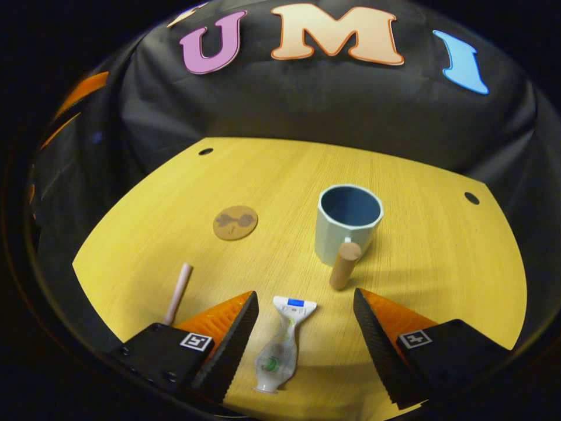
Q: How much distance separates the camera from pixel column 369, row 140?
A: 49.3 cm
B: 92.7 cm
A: A
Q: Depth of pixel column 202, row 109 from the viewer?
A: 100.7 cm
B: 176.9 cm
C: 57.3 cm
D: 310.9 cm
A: C
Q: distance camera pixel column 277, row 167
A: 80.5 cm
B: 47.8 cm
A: B
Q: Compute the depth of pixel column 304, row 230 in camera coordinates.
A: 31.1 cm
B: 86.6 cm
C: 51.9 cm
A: A
